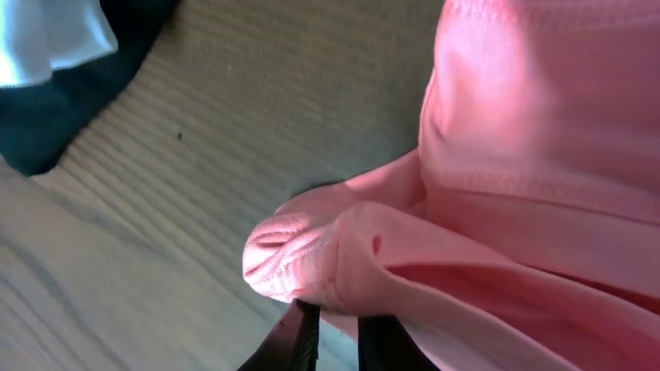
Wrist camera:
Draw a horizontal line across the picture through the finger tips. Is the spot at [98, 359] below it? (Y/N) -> Y
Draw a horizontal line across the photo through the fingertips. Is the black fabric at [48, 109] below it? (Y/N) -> N
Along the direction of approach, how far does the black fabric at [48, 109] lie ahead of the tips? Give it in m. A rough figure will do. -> 0.06 meters
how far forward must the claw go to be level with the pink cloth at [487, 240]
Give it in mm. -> 6 millimeters
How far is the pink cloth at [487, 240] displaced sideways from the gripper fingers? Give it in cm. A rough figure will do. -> 4 centimeters right
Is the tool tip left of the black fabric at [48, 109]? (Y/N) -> N
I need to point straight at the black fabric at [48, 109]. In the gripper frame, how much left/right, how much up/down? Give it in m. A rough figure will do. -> 0.11 meters left and 0.04 meters up
